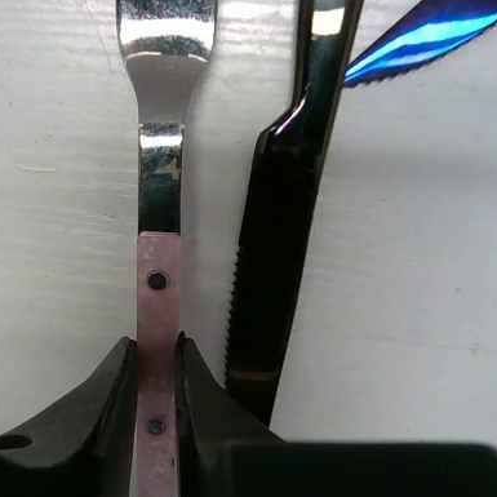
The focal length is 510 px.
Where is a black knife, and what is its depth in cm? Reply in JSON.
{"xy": [275, 236], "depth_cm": 14.3}
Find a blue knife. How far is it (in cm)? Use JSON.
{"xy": [436, 30], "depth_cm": 12.4}
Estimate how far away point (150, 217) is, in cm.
13.4
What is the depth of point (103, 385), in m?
0.105
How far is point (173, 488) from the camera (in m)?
0.152
